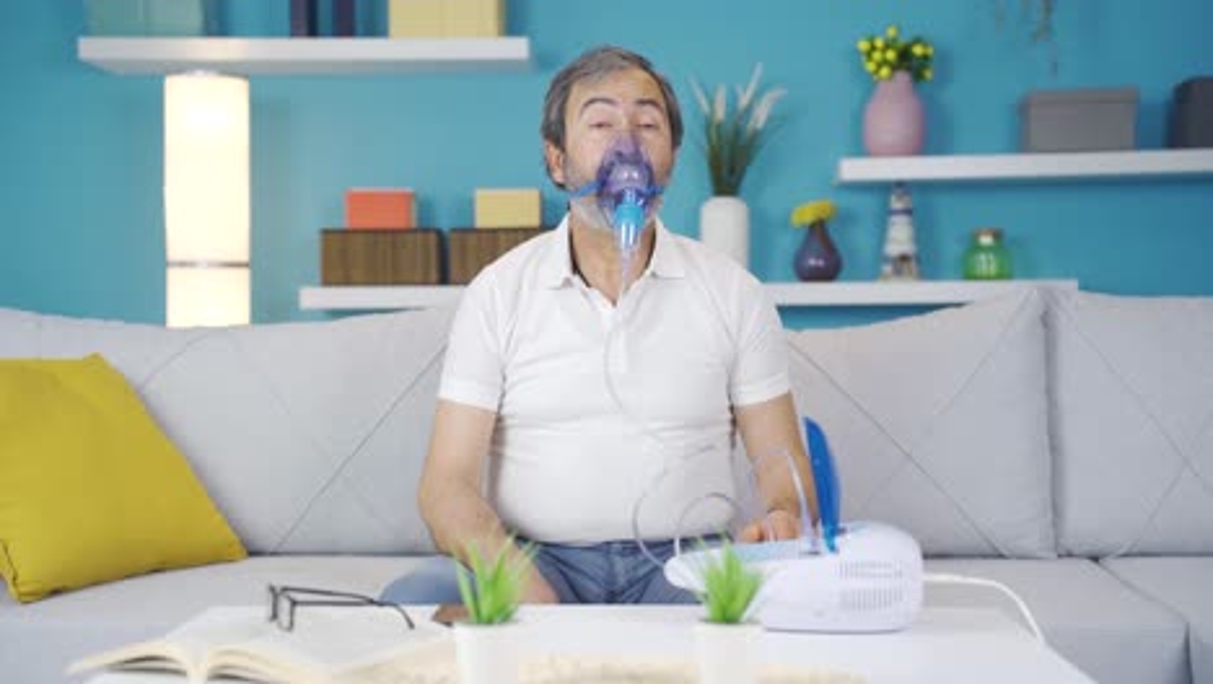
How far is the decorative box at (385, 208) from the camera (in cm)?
342.6
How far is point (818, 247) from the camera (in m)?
3.422
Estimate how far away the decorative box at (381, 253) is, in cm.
339.3
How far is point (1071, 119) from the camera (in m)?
3.342
